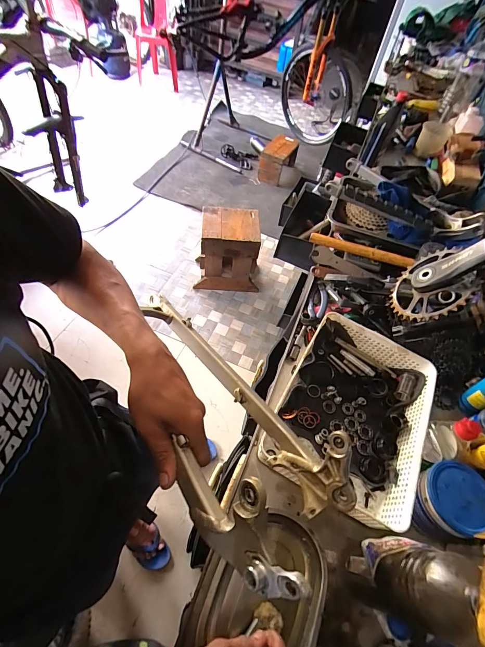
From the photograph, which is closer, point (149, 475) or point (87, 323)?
point (149, 475)

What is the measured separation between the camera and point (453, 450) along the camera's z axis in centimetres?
51.0

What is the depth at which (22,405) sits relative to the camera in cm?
24.3

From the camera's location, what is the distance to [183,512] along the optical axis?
1203 millimetres

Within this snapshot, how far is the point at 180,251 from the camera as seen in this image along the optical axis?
1986 millimetres

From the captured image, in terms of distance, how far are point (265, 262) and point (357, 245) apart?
120.6 cm

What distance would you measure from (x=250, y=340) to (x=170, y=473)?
4.576ft

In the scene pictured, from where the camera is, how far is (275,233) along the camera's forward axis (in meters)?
2.293

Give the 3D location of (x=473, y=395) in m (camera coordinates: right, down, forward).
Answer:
(0.459, 0.143, 0.612)

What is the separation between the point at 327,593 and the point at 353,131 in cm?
179.3

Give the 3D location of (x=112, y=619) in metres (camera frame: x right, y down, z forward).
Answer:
(-0.423, 0.961, 1.004)

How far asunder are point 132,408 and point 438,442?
51.1 centimetres

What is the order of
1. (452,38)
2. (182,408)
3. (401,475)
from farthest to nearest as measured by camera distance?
1. (452,38)
2. (401,475)
3. (182,408)

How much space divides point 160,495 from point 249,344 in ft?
2.686

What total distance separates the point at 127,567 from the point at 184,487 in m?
1.093

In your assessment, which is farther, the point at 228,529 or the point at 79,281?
the point at 79,281

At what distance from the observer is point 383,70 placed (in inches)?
82.45

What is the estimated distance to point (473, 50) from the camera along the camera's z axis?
1322mm

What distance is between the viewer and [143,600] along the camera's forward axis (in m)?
1.042

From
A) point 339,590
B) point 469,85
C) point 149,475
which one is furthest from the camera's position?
point 469,85

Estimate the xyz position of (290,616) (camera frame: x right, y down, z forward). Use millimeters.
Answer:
(68, 421, 443)

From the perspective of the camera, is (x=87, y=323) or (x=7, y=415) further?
(x=87, y=323)

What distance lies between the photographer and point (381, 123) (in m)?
0.997
